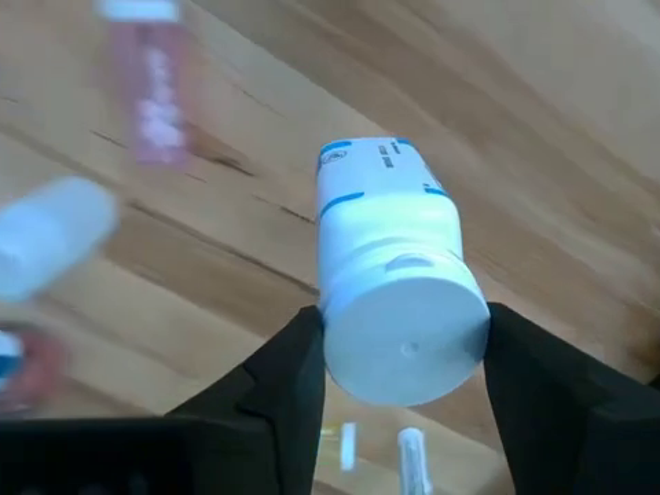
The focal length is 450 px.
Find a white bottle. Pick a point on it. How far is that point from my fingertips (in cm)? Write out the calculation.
Where the fingertips would meet: at (406, 324), depth ≈ 10.9 cm
White bottle: at (403, 307), depth ≈ 9.5 cm
Forward = object depth − fingertip depth = 9.5 − 10.9 = -1.4 cm
Right of the fingertips ≈ -0.2 cm
Down from the fingertips ≈ -0.6 cm
Straight-line distance = √(forward² + right² + down²) = √((-1.4)² + (-0.2)² + (-0.6)²) = 1.5 cm
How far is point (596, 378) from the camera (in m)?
0.068
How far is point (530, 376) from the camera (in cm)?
7.7
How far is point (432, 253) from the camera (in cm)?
9.9
